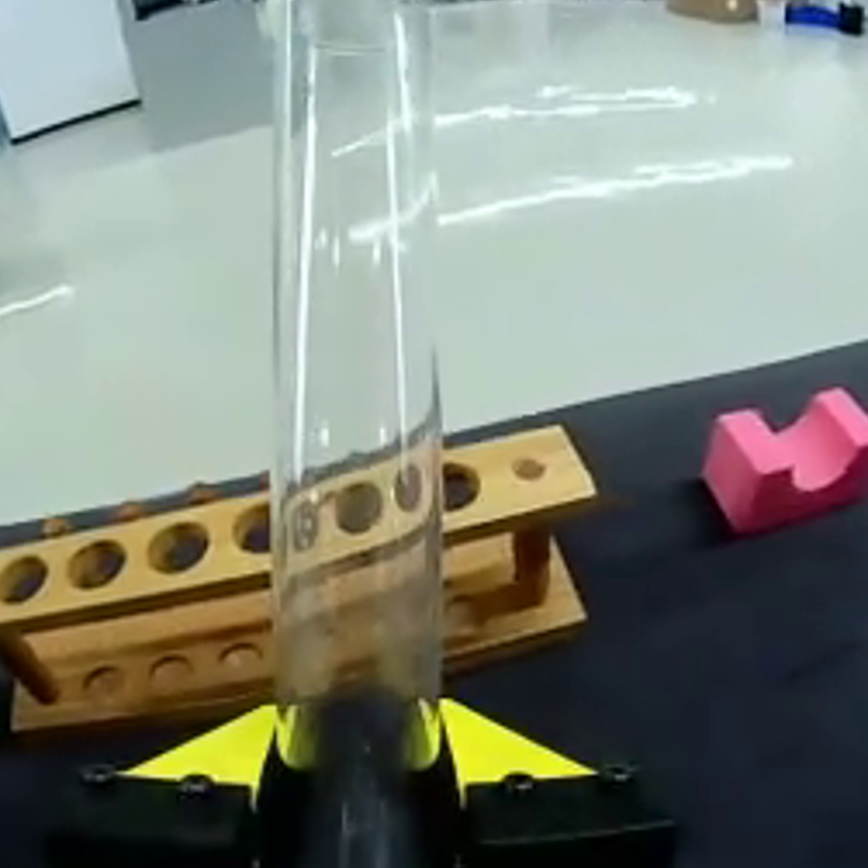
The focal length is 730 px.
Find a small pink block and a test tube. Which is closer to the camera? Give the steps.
Small pink block: at (765, 478), depth ~ 28.1 cm
Test tube: at (351, 229), depth ~ 10.0 cm
Depths: 10.0 < 28.1
Closer: test tube
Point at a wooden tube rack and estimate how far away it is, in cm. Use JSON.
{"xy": [53, 599], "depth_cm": 22.0}
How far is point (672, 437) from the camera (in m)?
0.36
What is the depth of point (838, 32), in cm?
446.2
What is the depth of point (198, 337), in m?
2.06
